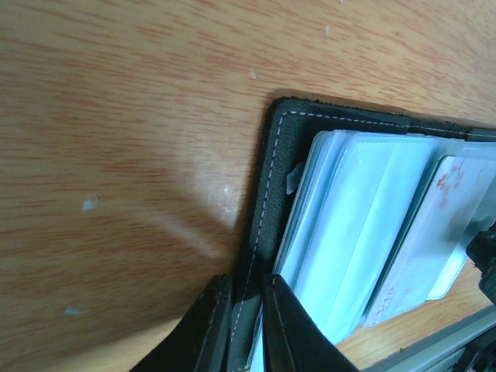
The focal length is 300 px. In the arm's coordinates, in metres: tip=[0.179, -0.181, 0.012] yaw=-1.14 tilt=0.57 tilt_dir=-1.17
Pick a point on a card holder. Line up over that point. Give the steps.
Card holder: at (295, 119)
Spot straight below the gripper: (246, 290)
Offset right in the image ≈ 0.015 m
Offset up in the image ≈ 0.052 m
Image right, in the arm's axes = (cos(yaw), sin(yaw)) = (cos(-1.14), sin(-1.14)) = (0.418, -0.909)
Image up, in the arm's axes = (-sin(yaw), cos(yaw)) = (0.909, 0.418)
Move = offset right × image right + offset up × image up = 0.015 × (0.418, -0.909) + 0.052 × (0.909, 0.418) = (0.054, 0.008) m
Goal = tip + move = (0.179, -0.181) + (0.054, 0.008) = (0.233, -0.173) m
Distance to move = √(0.054² + 0.008²) = 0.055 m
Lined up already (within 0.02 m)? 0.055 ≥ 0.02, so no
